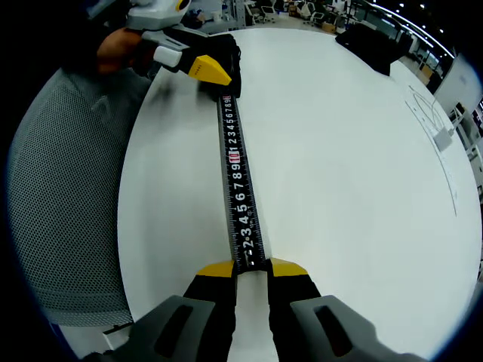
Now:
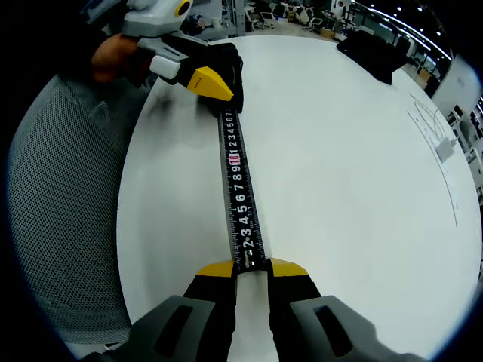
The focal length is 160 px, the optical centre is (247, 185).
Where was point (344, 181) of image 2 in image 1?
[340, 163]
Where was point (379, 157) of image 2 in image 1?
[375, 142]
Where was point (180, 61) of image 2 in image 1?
[182, 50]
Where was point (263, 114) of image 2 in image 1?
[260, 100]
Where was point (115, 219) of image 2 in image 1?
[116, 201]
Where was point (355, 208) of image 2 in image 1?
[352, 189]
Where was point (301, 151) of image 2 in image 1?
[297, 133]
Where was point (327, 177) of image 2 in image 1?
[322, 158]
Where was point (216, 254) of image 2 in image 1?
[213, 231]
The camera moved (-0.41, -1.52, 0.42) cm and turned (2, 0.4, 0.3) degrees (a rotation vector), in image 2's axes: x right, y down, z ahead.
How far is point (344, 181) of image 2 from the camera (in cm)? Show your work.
Same point in image 1: (340, 163)
Lens distortion: too large to triangulate
Estimated depth ≈ 14.8 cm
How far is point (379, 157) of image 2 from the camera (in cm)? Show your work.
Same point in image 1: (375, 142)
Lens distortion: too large to triangulate
Estimated depth ≈ 15.8 cm
